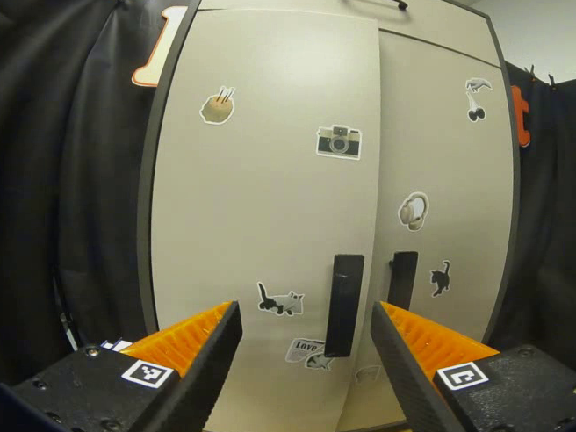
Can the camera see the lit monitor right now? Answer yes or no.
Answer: No.
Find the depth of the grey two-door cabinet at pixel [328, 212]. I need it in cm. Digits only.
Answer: 27.5
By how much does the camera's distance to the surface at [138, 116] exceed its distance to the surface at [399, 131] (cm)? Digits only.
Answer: 28.6
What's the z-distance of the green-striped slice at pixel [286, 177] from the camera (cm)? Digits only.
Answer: Can't see any green-striped slice.
